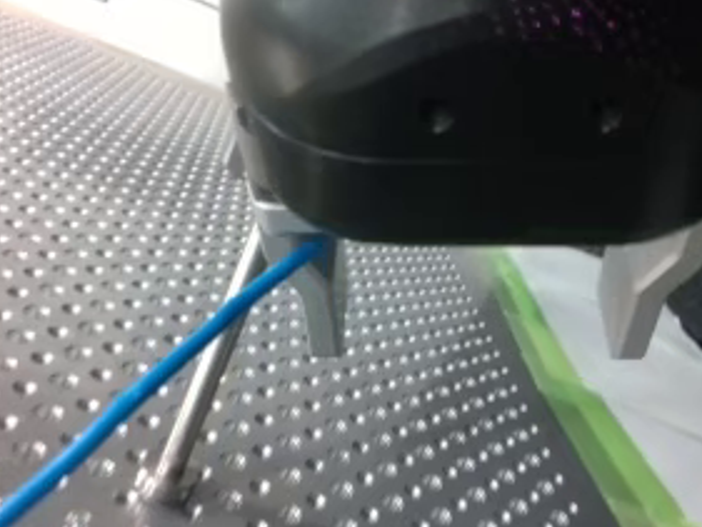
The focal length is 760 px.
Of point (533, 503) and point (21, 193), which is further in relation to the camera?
point (21, 193)

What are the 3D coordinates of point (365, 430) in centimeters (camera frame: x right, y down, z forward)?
(0.6, 7.0, 31.3)

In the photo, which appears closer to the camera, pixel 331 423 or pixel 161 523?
pixel 161 523

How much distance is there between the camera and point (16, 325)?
0.286 metres

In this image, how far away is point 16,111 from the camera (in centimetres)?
49.9

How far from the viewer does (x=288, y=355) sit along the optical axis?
346 mm

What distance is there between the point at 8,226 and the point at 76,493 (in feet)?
0.563

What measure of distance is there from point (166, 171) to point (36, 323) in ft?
0.765

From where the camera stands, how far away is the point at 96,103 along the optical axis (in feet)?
1.924

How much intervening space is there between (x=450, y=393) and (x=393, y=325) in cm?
6.4

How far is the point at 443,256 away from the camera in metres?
0.597

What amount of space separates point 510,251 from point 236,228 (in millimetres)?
335

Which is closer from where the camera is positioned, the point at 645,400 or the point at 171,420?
the point at 171,420

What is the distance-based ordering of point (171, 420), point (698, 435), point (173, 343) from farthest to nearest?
point (698, 435), point (173, 343), point (171, 420)

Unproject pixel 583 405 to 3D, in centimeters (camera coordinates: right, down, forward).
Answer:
(13.6, 8.3, 43.1)

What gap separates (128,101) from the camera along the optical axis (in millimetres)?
628

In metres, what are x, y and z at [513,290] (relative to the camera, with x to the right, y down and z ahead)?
(0.128, 0.022, 0.591)

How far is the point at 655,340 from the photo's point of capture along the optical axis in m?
0.702

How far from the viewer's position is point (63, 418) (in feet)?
0.820

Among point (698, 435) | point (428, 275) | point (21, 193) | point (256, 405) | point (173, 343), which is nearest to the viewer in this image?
point (256, 405)

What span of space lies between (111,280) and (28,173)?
114 mm

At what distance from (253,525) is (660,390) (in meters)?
0.389

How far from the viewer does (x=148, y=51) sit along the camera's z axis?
829 millimetres
